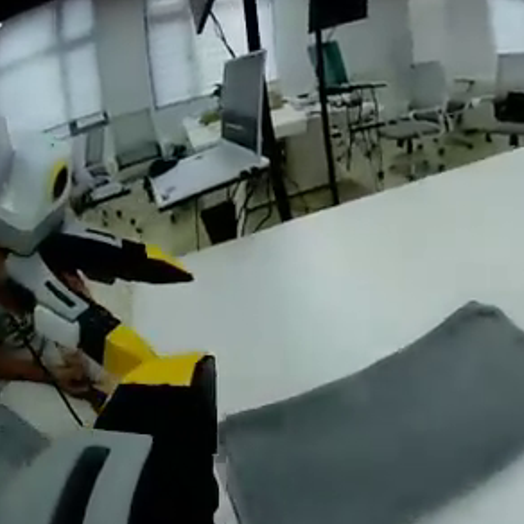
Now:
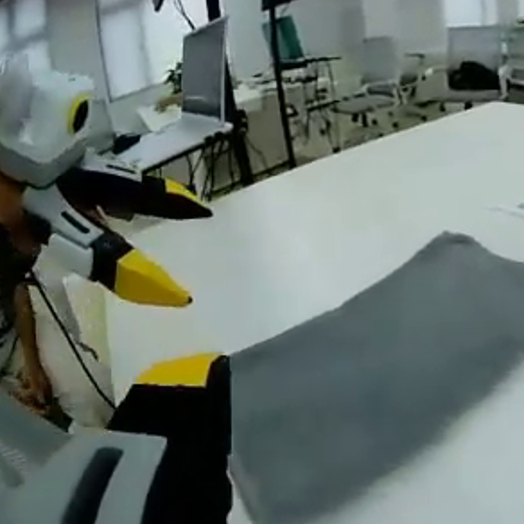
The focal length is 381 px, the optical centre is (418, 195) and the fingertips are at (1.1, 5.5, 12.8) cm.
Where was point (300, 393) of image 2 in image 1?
[307, 459]
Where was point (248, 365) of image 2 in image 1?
[255, 425]
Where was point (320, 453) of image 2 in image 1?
[324, 516]
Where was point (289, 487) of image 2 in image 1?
out of view
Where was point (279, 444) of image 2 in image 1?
[283, 504]
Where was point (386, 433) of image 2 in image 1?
[391, 501]
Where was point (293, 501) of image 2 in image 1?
out of view
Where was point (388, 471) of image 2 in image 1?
out of view
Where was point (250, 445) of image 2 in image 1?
[253, 504]
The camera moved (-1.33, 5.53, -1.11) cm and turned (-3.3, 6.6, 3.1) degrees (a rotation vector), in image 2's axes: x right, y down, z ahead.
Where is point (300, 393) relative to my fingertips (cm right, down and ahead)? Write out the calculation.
Match in image 1: (307, 459)
Lens distortion: too large to triangulate
Estimated depth ≈ 28.0 cm
Right of the camera ≈ -10.0 cm
Down from the camera ≈ 16.9 cm
From the fingertips = (right, down, depth) - fingertips = (-10.0, 16.9, 28.0) - (1.1, 5.5, 12.8) = (-11.1, 11.4, 15.2) cm
If I closed now, would that point be between the fingertips? no
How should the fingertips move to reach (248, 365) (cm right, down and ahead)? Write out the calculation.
Match in image 1: (255, 425)
Lens distortion: too large to triangulate
Estimated depth ≈ 30.5 cm
Right of the camera ≈ -15.9 cm
Down from the camera ≈ 15.9 cm
From the fingertips = (right, down, depth) - fingertips = (-15.9, 15.9, 30.5) - (1.1, 5.5, 12.8) = (-17.0, 10.4, 17.7) cm
If I closed now, would that point be between the fingertips? no
